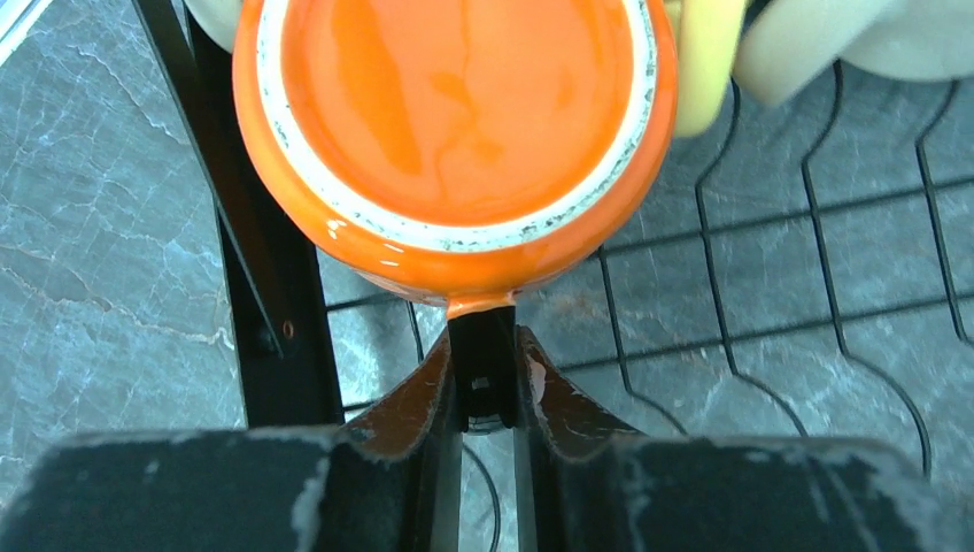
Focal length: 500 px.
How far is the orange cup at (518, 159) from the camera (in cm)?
10.4
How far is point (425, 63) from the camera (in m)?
0.101
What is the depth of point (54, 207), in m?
0.223
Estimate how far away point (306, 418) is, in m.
0.158
